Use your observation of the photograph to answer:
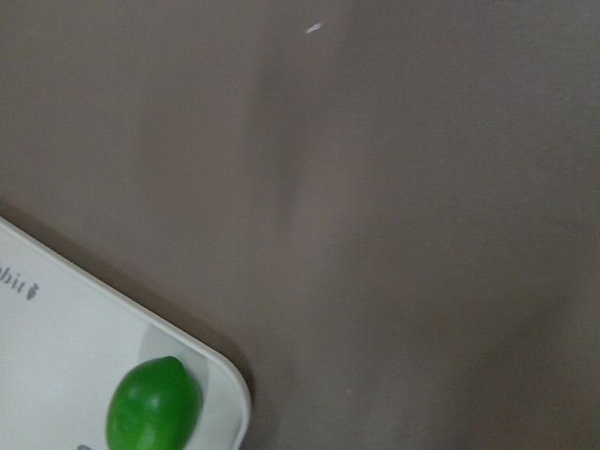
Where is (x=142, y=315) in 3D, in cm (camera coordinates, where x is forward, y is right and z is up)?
(27.5, -10.0, -5.8)

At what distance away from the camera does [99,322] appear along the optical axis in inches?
11.87

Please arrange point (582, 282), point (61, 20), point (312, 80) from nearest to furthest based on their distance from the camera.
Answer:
1. point (582, 282)
2. point (312, 80)
3. point (61, 20)

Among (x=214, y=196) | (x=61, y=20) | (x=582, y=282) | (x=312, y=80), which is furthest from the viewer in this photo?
(x=61, y=20)

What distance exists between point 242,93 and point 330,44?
5.6 cm

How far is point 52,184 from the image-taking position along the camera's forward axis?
1.004ft

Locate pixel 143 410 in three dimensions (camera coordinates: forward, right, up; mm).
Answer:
(250, -91, -108)

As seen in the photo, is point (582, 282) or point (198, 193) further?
point (198, 193)

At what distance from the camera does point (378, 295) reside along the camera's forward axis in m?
0.232

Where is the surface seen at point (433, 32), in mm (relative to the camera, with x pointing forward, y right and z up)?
(207, 63, 91)

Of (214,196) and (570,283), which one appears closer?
(570,283)

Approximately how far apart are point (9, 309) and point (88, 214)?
113mm

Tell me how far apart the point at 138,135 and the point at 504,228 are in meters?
0.220

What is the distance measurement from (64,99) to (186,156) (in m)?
0.104

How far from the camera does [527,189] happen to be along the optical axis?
0.201 meters

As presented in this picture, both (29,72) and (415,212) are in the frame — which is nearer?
(415,212)

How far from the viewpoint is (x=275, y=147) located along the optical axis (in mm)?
243

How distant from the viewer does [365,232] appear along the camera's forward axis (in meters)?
0.230

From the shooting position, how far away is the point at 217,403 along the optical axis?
0.898ft

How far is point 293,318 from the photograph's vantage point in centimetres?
25.1

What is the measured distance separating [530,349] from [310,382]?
11.8cm

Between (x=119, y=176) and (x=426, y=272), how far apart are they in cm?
20.1

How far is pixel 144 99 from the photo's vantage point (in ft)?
0.887
